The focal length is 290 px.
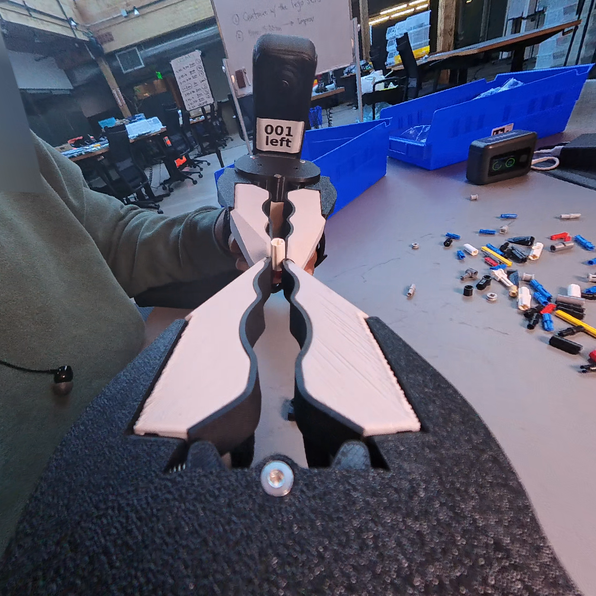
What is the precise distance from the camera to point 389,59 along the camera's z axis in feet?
16.015

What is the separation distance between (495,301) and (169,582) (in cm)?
30.0

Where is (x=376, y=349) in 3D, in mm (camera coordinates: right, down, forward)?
(22, 15, 86)

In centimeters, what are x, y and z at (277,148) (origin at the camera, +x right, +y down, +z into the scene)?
(-1.9, -13.3, 25.3)

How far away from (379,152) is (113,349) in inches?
21.34

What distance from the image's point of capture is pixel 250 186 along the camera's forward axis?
0.215m

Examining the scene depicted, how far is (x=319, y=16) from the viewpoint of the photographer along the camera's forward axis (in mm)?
1943

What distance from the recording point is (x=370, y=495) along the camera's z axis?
51mm

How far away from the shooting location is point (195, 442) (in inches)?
2.40

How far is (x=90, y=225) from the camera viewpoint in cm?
33.8

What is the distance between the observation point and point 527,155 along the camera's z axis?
1.456ft

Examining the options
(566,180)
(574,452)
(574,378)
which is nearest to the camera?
(574,452)

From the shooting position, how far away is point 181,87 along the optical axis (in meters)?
2.026

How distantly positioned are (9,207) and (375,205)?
467mm

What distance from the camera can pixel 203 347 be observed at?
0.083 meters

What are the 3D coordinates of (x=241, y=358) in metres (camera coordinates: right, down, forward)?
(-0.016, 0.017, 0.081)

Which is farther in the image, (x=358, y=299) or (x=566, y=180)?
(x=566, y=180)

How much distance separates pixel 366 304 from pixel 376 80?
2.578 meters

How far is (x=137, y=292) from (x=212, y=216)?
6.10 inches

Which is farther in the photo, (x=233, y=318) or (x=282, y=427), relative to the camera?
(x=282, y=427)

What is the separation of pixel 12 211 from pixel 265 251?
241 mm

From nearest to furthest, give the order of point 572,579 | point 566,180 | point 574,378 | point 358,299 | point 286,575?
point 286,575, point 572,579, point 574,378, point 358,299, point 566,180

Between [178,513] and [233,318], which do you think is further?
[233,318]
